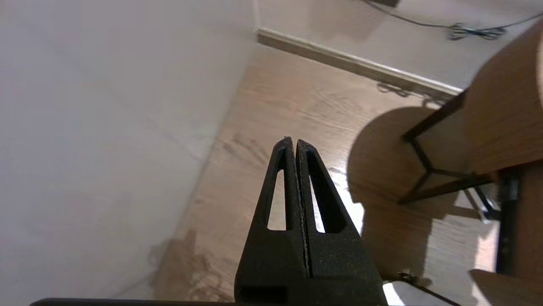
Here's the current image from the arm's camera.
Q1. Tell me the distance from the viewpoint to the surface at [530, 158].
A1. approx. 368 millimeters

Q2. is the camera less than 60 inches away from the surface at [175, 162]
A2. yes

